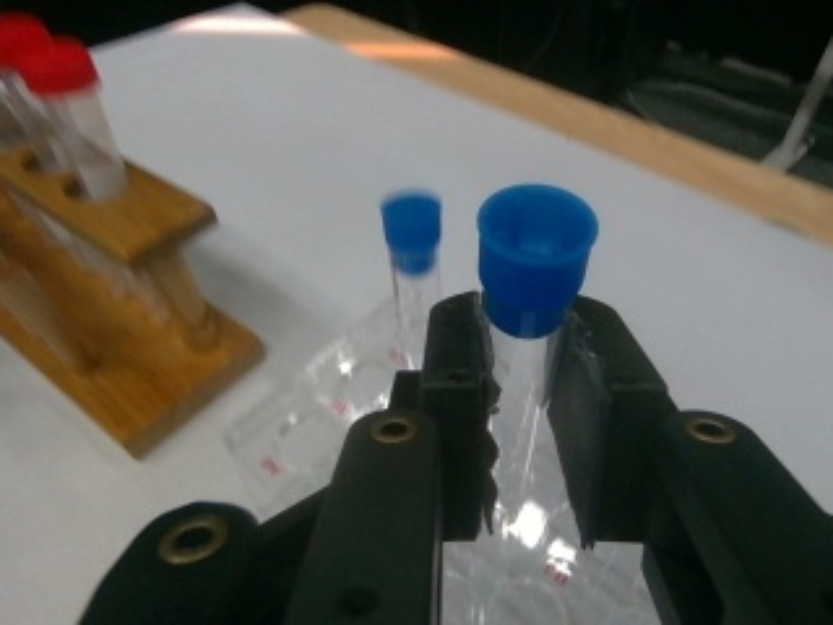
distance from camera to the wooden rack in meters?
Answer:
0.281m
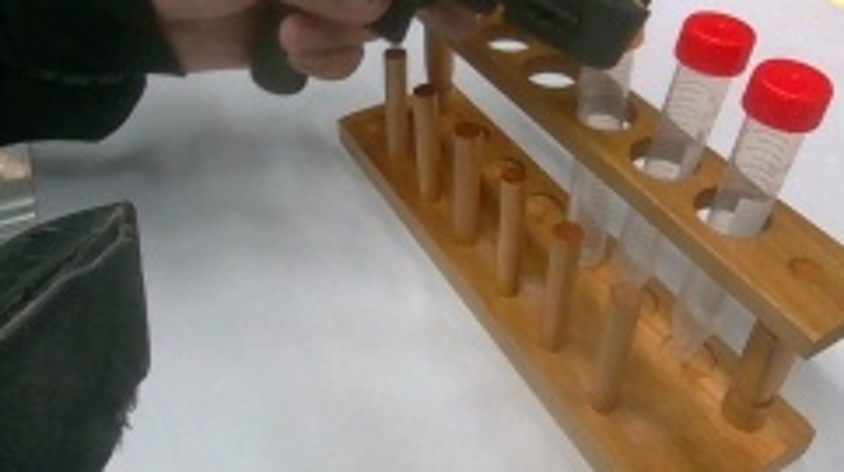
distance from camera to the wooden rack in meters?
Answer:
0.253m
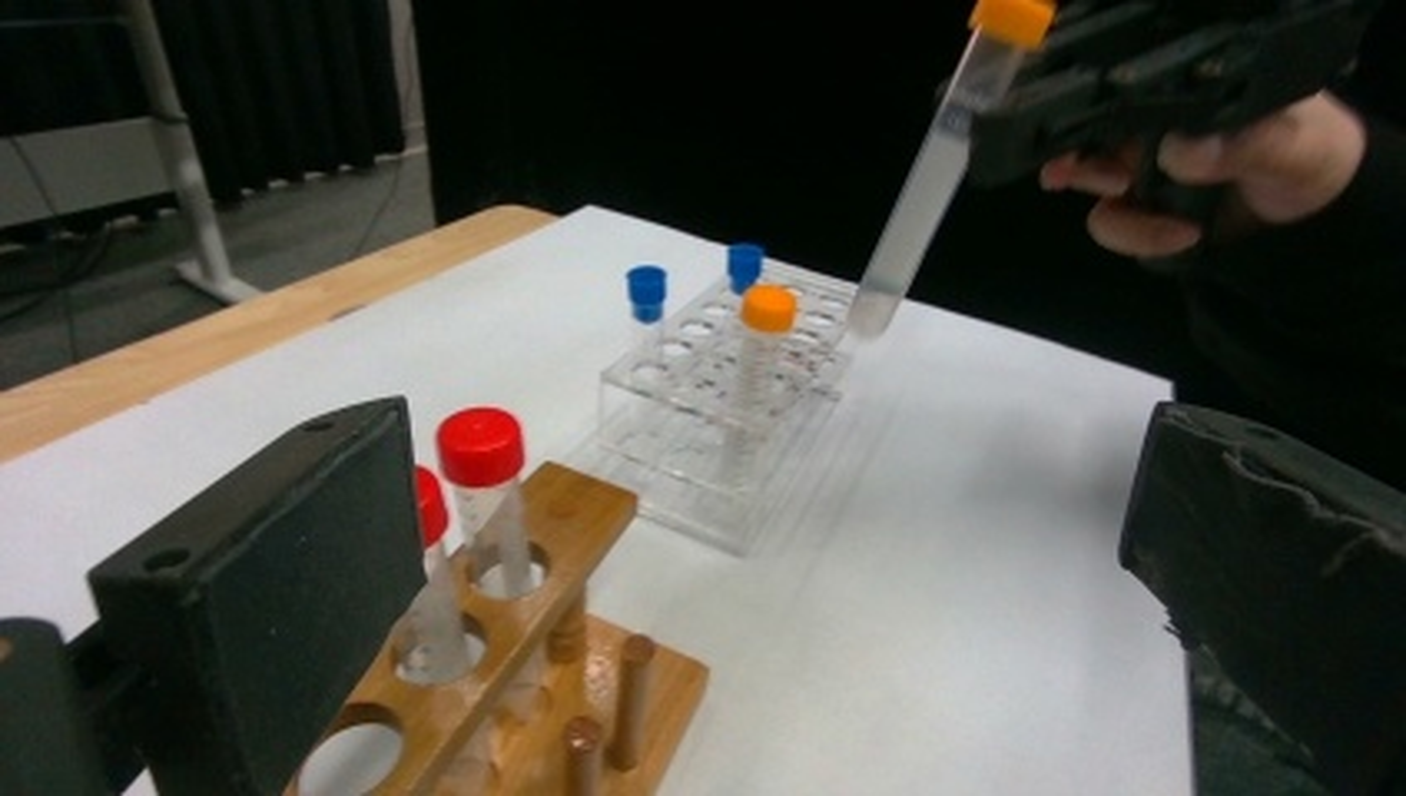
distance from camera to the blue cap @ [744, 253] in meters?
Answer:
0.323m
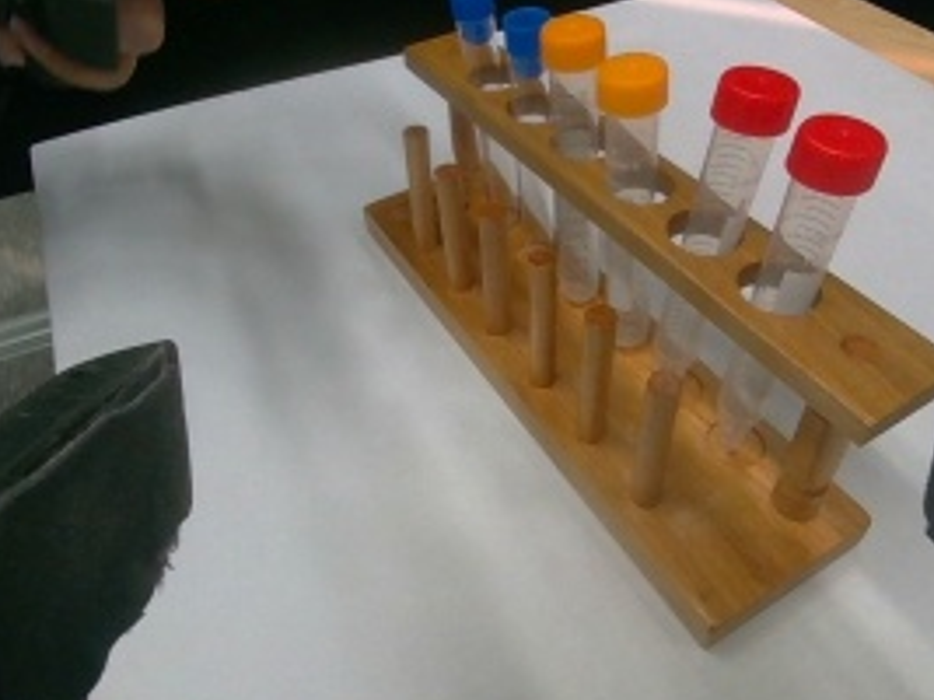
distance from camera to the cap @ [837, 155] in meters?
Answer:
0.174m
